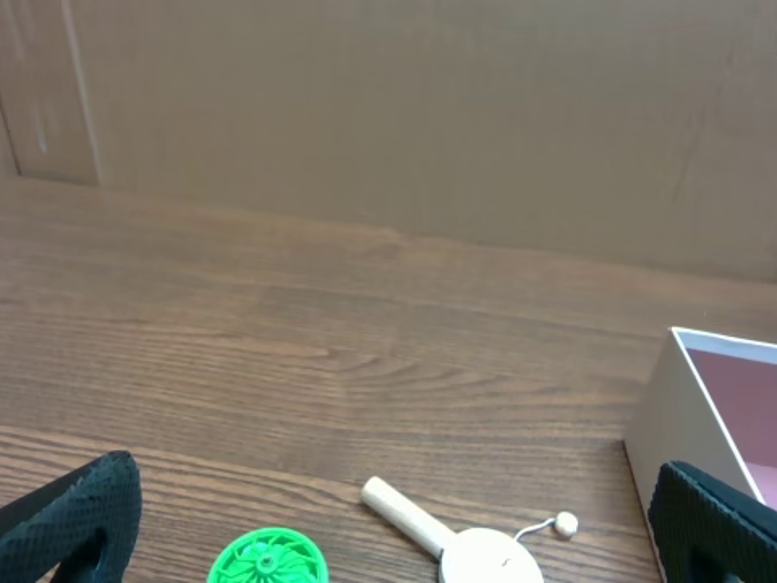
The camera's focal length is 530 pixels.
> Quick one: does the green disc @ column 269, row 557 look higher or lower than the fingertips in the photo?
Lower
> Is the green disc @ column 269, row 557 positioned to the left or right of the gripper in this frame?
Left
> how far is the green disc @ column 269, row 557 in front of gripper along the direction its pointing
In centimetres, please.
9 centimetres
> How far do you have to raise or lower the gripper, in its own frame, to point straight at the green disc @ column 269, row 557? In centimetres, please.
13 centimetres down
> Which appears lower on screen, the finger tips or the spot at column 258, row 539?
The spot at column 258, row 539
